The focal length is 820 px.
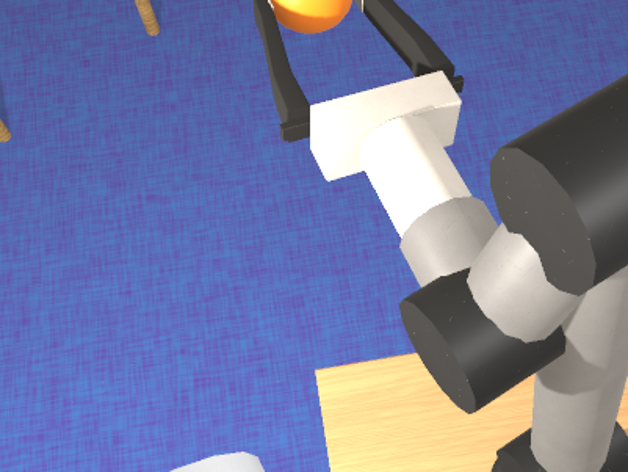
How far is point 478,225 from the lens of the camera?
47.6 centimetres

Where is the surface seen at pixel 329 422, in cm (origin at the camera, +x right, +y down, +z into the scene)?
(1.5, 18.3, 80.1)

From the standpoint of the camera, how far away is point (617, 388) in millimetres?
491

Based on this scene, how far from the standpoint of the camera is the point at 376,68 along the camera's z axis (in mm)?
1763

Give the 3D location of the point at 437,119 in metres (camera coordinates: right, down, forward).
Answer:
(0.082, -0.076, 0.549)

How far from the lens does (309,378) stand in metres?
1.453

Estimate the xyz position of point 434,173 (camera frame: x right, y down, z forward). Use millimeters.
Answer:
(74, -38, 502)

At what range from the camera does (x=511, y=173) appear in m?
0.374

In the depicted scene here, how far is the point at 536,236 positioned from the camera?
38.2 centimetres

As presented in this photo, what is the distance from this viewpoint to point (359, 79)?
1.753m

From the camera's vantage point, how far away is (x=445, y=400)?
31.50 inches

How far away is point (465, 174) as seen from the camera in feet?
5.328
